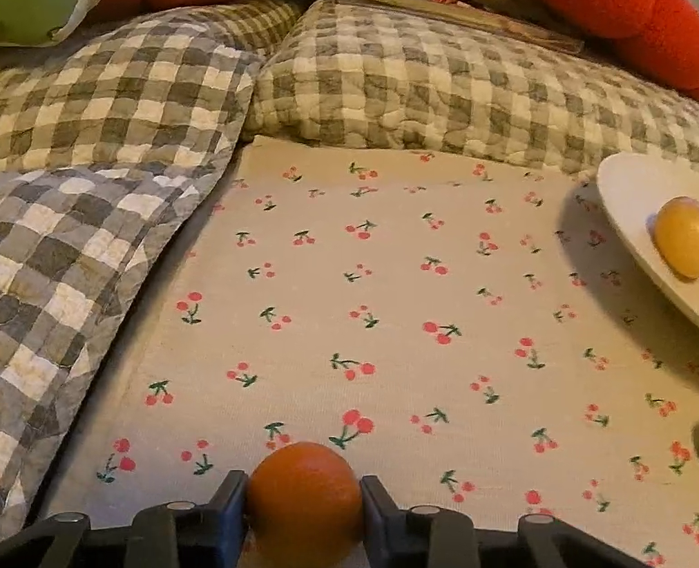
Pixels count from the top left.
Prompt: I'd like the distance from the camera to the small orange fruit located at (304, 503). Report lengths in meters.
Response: 0.121 meters

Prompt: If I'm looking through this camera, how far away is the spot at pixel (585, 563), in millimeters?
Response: 77 millimeters

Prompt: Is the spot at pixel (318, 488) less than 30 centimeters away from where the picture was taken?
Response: Yes

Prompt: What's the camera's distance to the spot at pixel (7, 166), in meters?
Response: 0.259 meters

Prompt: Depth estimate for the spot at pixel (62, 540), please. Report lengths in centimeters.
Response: 7.3 centimeters

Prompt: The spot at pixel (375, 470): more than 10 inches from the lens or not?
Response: No

